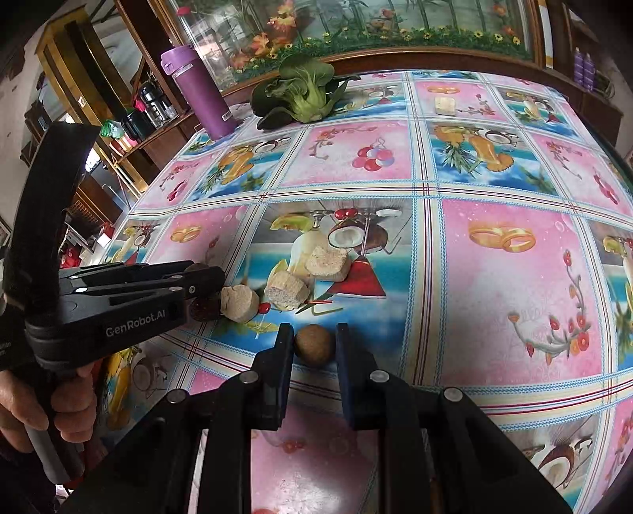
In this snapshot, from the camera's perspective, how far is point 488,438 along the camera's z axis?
42 mm

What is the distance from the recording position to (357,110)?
0.29 meters

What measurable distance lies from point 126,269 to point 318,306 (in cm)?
14.3

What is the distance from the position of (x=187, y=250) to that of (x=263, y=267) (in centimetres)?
10.1

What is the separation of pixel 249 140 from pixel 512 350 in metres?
0.39

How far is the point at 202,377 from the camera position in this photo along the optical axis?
0.448 feet

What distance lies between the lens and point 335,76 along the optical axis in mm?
267

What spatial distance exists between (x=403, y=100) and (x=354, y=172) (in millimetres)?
196

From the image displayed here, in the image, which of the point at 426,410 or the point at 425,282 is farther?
the point at 425,282

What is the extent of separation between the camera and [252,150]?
302mm

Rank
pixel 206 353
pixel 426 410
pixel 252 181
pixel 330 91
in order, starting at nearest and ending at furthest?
pixel 426 410, pixel 206 353, pixel 252 181, pixel 330 91

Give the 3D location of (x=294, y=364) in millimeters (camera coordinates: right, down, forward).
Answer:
(-11, 53, 127)

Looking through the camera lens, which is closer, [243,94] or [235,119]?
[235,119]

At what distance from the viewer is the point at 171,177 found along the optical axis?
0.36 meters

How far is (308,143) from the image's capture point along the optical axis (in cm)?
26.2

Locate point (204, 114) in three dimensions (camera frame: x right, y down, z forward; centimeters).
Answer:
(-20.3, -28.6, 35.6)

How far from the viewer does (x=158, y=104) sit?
1145mm
